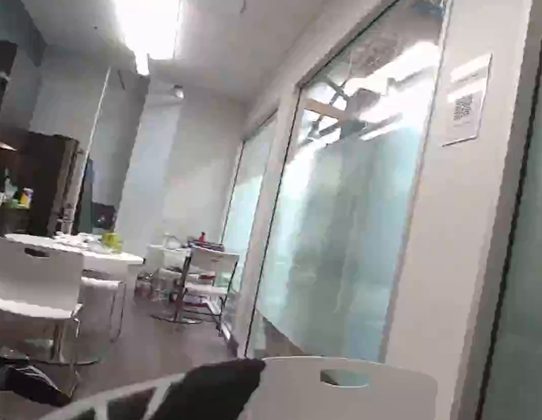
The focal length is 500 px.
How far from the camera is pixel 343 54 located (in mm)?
3503

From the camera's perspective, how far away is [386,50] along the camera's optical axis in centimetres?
266.7

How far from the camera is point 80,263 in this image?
2.78m

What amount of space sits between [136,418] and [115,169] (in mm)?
6771

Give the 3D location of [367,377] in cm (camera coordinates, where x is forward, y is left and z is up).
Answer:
(115.7, -21.7, -40.6)

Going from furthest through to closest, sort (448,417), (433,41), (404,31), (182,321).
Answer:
(182,321), (404,31), (433,41), (448,417)

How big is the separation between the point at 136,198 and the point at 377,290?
4.88 meters

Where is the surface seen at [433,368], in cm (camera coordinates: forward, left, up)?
(138.1, -46.5, -47.3)

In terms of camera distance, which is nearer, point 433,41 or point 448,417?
point 448,417

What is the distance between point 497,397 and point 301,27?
4105 mm

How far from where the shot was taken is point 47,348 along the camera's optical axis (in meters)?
3.62

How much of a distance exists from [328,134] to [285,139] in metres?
1.34

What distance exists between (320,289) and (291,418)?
1.72 m

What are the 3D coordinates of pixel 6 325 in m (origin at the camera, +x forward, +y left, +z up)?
(3.995, 2.057, -0.867)

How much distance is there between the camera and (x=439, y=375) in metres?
1.34

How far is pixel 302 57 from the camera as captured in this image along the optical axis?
450.4cm

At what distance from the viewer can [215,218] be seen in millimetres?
6513

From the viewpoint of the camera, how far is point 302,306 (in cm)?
306.9

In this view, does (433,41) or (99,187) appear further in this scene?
(99,187)

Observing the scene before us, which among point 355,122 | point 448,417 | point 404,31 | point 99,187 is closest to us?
point 448,417

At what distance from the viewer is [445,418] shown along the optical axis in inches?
49.90

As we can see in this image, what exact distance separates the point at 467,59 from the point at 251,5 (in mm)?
3306

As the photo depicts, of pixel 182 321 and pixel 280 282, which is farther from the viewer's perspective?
pixel 182 321
